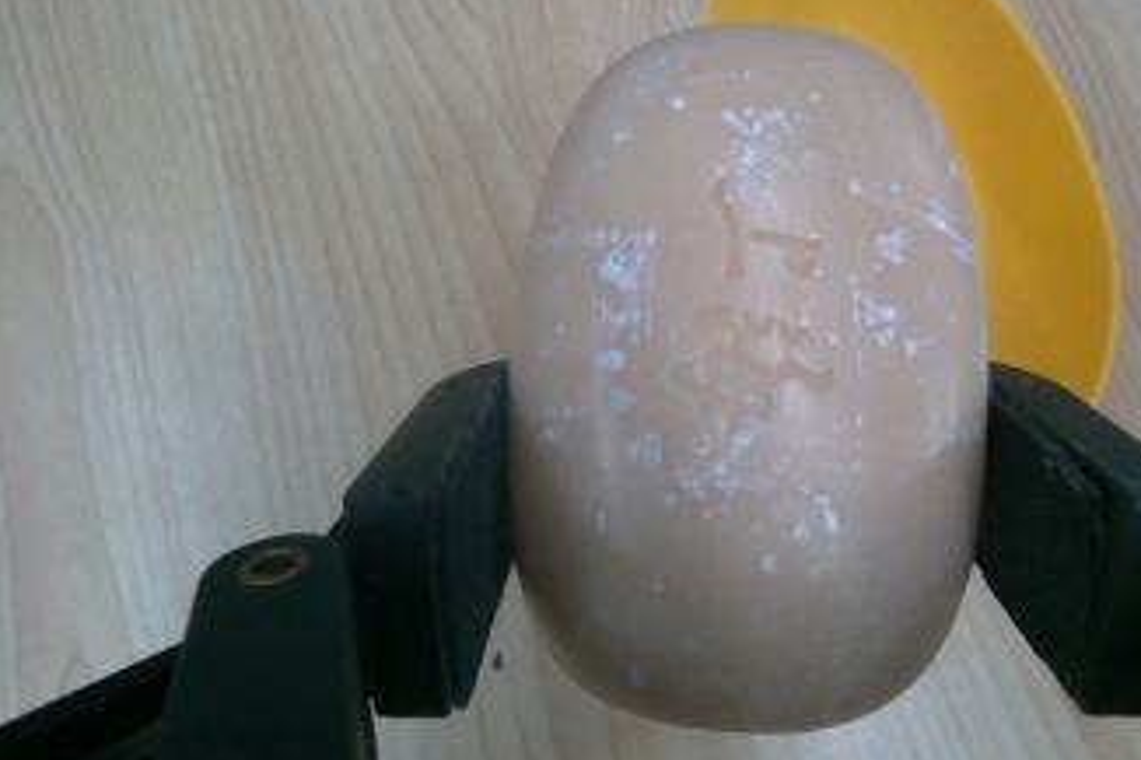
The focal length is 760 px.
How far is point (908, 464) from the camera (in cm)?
7.5
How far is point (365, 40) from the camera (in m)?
0.214
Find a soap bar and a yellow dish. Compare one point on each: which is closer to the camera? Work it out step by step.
Soap bar: at (747, 358), depth: about 7.2 cm
Yellow dish: at (911, 5), depth: about 16.5 cm
Compare the depths: 7.2 < 16.5
Closer: soap bar
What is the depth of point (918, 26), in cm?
16.6
